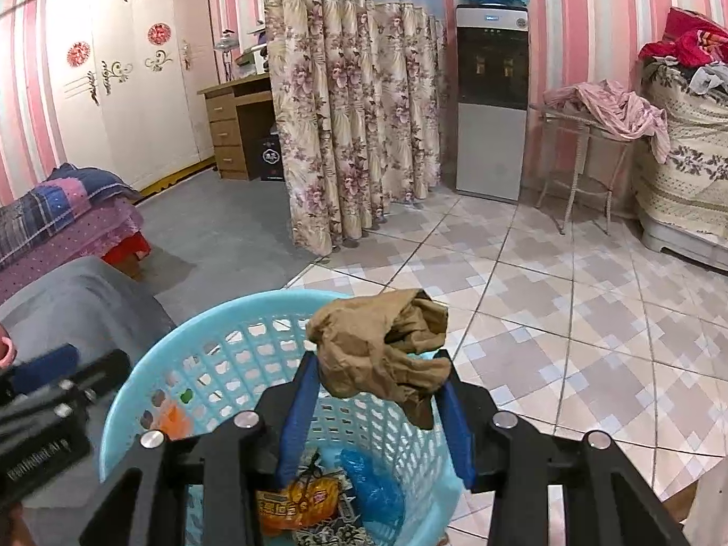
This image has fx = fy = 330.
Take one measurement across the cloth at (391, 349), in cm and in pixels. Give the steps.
Physical size ≈ 5.0 cm
Opposite edges: (308, 324), (450, 368)
Size in the image = √((450 - 308)² + (368 - 324)²) = 149 px
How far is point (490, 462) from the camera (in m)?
0.062
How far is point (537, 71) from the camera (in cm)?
138.0
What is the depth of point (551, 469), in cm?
5.9
